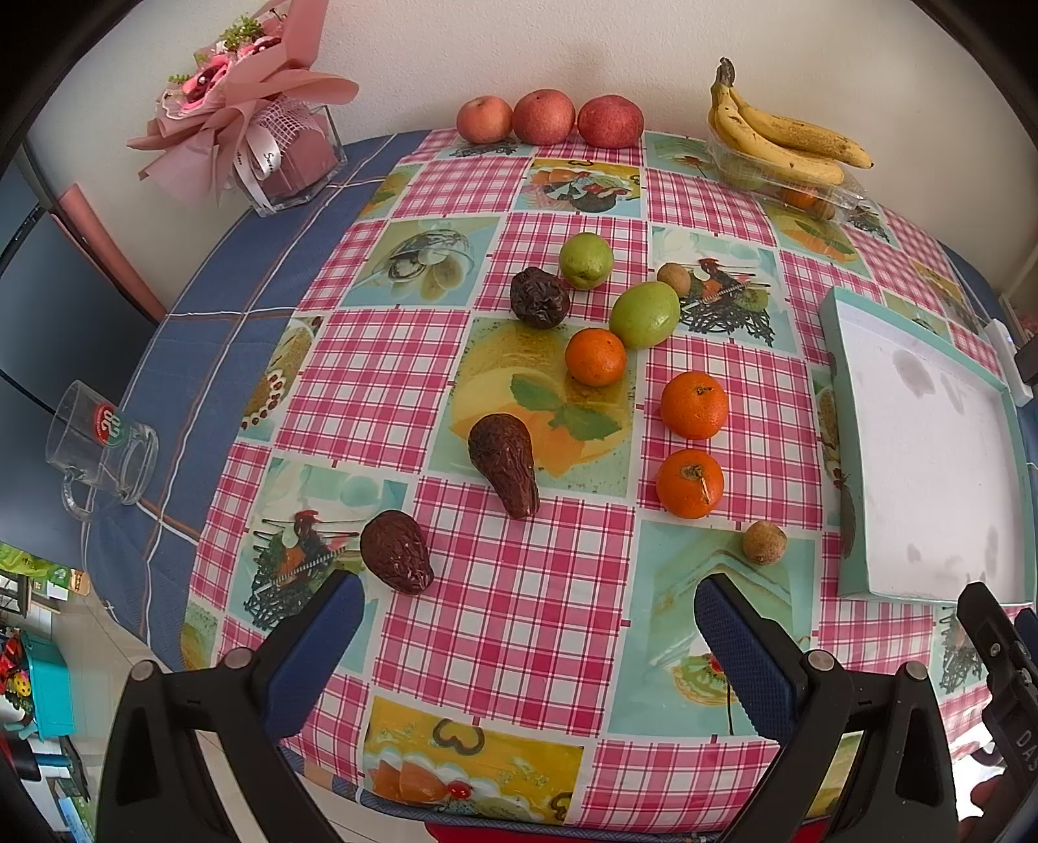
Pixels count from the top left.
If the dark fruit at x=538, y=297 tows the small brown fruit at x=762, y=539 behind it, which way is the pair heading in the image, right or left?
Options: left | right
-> left
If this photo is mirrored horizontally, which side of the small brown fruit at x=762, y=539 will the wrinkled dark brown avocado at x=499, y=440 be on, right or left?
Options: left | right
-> right
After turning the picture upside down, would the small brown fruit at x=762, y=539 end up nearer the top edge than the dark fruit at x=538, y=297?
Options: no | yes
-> yes
